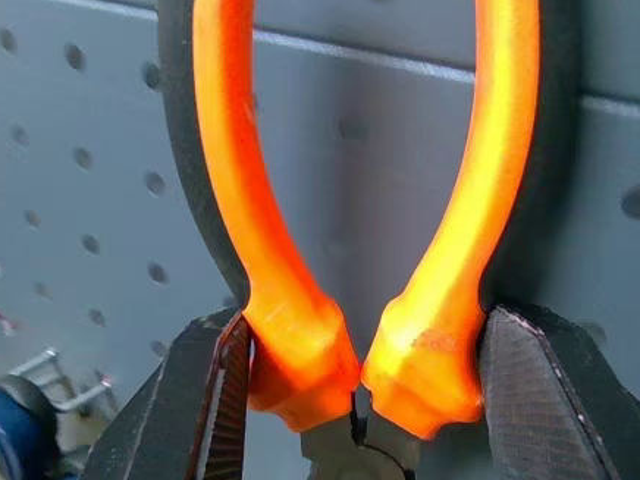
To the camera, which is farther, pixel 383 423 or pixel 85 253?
pixel 85 253

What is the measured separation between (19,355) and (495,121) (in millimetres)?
189

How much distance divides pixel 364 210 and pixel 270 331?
39 millimetres

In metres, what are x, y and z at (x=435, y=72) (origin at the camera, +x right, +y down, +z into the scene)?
(0.020, -0.028, 0.101)

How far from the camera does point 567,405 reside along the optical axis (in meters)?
0.066

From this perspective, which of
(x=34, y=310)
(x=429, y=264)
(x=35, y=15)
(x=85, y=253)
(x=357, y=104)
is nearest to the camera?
(x=429, y=264)

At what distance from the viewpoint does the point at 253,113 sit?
8.1 cm

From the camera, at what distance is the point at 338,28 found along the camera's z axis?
107 millimetres

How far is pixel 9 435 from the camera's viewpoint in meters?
0.153

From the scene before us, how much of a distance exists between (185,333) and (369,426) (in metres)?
0.035

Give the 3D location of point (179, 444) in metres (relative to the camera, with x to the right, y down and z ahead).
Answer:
(-0.015, 0.023, 0.062)

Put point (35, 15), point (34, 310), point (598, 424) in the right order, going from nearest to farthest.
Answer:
1. point (598, 424)
2. point (35, 15)
3. point (34, 310)

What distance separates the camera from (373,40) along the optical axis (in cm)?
10.4

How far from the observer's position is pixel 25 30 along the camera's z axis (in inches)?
5.54

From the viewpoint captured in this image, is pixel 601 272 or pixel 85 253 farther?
pixel 85 253

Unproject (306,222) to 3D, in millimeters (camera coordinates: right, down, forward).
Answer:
(-3, -4, 125)

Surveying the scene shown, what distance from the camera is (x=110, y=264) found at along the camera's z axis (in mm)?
156

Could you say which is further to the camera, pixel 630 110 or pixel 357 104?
pixel 357 104

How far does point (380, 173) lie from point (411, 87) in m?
0.017

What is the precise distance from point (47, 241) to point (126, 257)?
1.28 inches

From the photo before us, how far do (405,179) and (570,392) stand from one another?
0.177ft

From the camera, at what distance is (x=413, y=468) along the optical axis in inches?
3.77

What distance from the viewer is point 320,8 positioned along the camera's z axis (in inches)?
4.21
